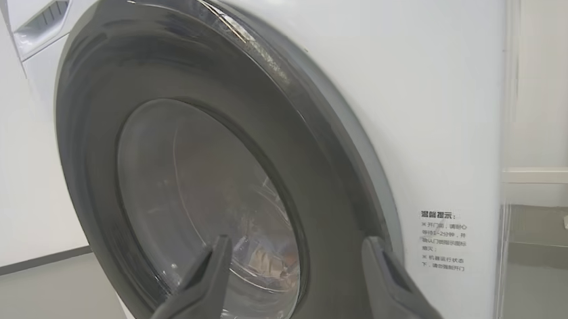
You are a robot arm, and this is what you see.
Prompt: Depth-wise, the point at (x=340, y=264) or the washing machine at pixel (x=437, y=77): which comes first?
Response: washing machine at pixel (x=437, y=77)

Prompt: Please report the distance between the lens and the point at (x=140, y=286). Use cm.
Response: 45.3

